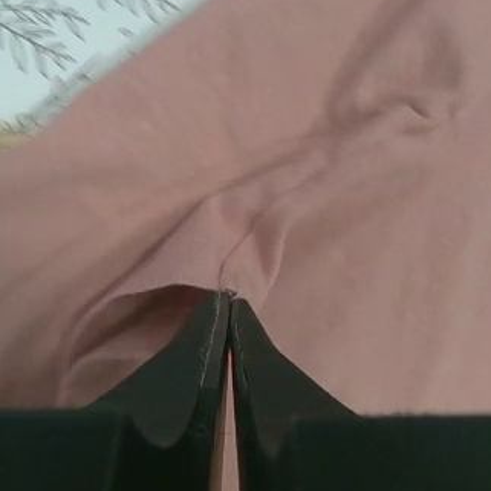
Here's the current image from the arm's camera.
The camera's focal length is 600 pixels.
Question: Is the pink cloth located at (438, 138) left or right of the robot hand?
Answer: right

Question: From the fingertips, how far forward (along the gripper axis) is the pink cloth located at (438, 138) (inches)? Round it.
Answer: 3 inches

